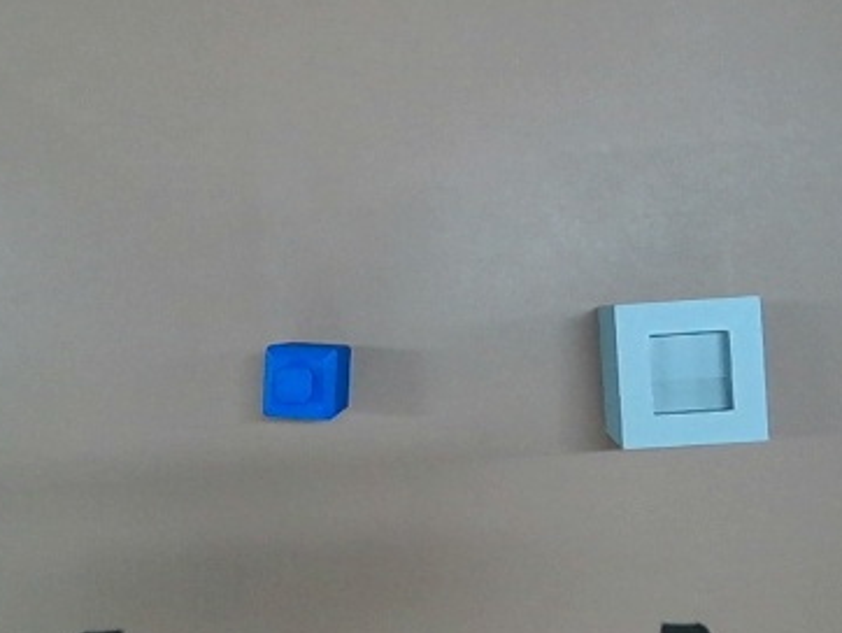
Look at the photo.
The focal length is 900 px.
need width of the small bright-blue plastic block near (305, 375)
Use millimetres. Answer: 53 millimeters
